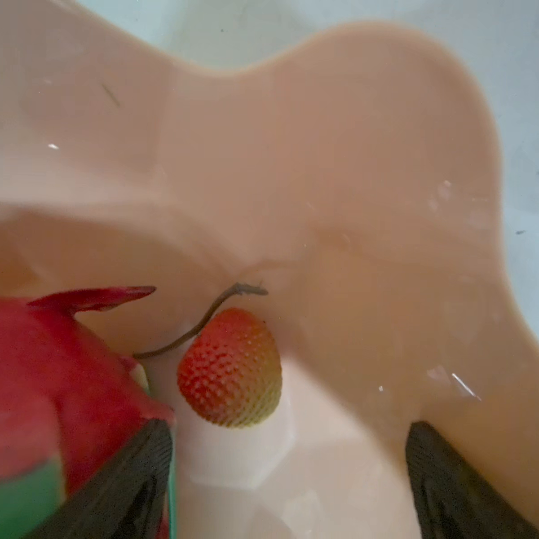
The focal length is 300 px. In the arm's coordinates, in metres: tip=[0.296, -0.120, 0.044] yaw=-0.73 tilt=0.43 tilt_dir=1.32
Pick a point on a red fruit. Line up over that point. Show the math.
Red fruit: at (229, 371)
Going straight down, the gripper lands at: (305, 389)
Error right in the picture ≈ -0.023 m
Error up in the picture ≈ 0.015 m
Picture right, in the arm's axes = (cos(yaw), sin(yaw)) = (cos(-0.73), sin(-0.73)) = (0.745, -0.667)
Picture up, in the arm's axes = (-sin(yaw), cos(yaw)) = (0.667, 0.745)
Move = error right × picture right + error up × picture up = -0.023 × (0.745, -0.667) + 0.015 × (0.667, 0.745) = (-0.007, 0.027) m
Target = tip + move = (0.296, -0.120) + (-0.007, 0.027) = (0.289, -0.093) m
Length of the move = √((-0.007)² + 0.027²) = 0.028 m
Lined up already (within 0.02 m)? 0.028 ≥ 0.02, so no
